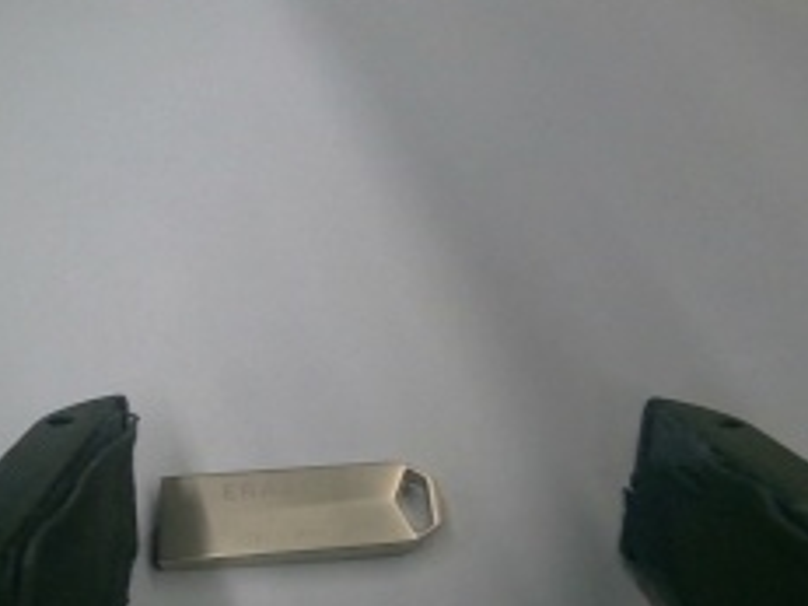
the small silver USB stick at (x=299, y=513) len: 1.6 inches
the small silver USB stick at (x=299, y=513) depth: 4.2 inches
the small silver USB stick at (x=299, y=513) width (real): 0.5 inches
